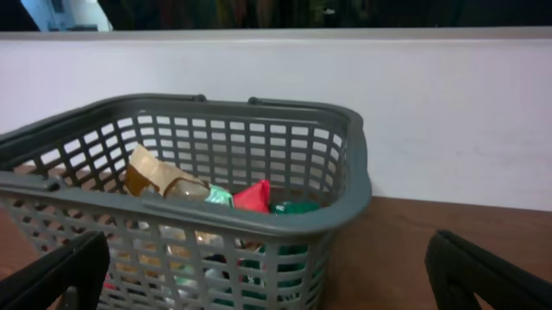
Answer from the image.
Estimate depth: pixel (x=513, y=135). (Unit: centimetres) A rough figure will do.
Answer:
58cm
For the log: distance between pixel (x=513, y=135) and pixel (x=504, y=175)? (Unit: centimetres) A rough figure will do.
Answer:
10cm
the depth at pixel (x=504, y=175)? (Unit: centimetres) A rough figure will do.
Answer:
62cm
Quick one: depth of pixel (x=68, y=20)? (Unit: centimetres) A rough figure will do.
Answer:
71cm
